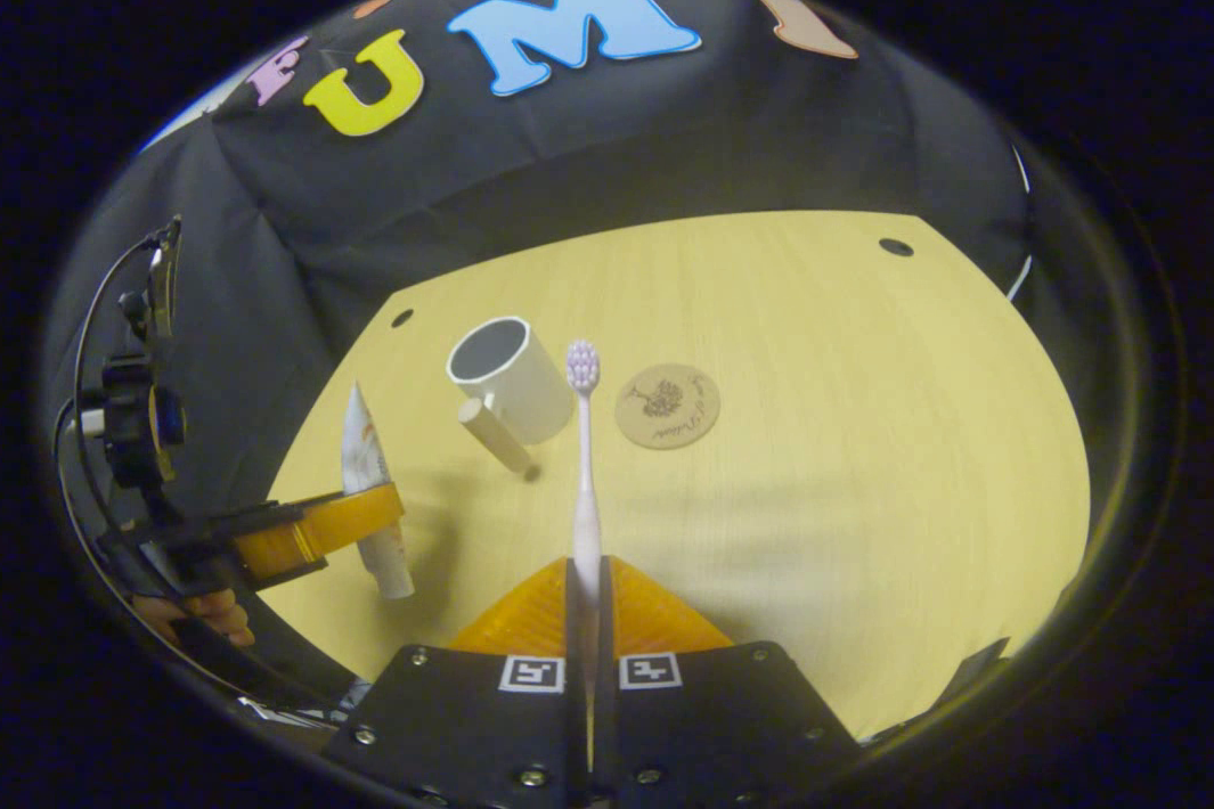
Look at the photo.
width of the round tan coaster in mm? Around 90 millimetres, I'd say.
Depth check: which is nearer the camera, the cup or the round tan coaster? It looks like the cup is nearer.
